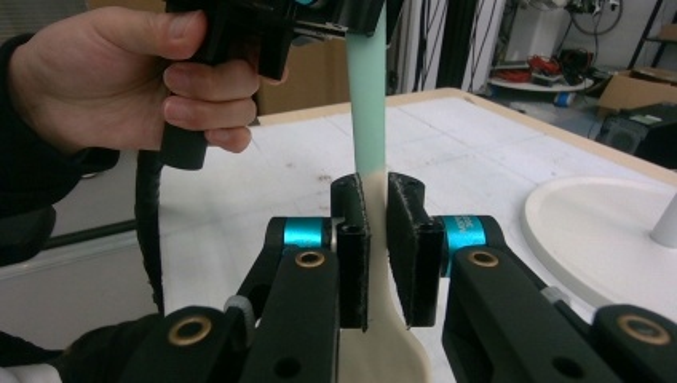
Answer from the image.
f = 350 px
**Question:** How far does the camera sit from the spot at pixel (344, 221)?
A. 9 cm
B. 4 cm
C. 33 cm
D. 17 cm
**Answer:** A

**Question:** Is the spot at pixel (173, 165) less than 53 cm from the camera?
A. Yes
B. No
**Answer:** A

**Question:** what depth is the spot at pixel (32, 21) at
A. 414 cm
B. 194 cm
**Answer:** B

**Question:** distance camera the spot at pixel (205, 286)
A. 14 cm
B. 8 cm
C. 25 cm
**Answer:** C

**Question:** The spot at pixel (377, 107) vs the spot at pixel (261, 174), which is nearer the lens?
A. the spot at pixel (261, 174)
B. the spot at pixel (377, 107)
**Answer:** B

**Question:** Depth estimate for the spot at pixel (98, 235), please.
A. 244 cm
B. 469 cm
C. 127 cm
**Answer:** C

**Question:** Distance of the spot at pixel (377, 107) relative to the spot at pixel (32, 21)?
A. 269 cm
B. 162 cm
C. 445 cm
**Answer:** A

